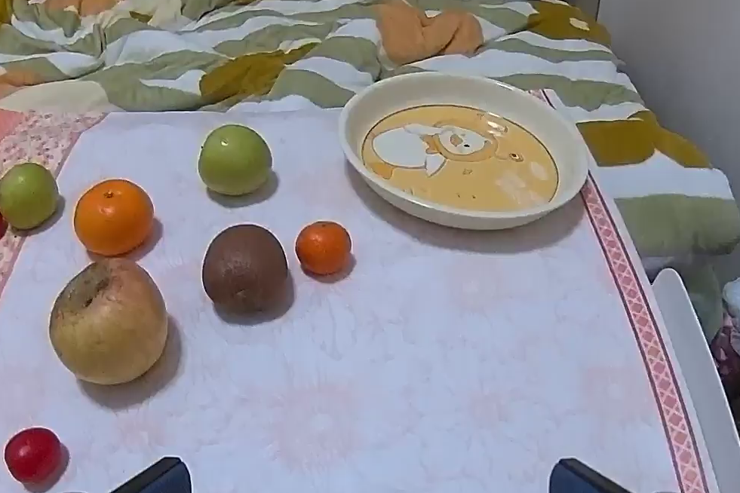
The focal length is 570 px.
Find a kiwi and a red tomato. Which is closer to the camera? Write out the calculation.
Kiwi: at (243, 262), depth ≈ 33.4 cm
Red tomato: at (33, 453), depth ≈ 26.9 cm
Compare the depths: 26.9 < 33.4
Answer: red tomato
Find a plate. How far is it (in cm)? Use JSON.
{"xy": [461, 150], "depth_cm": 45.7}
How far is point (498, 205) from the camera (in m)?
0.419
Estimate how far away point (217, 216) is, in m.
0.408
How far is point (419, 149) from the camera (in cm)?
45.5
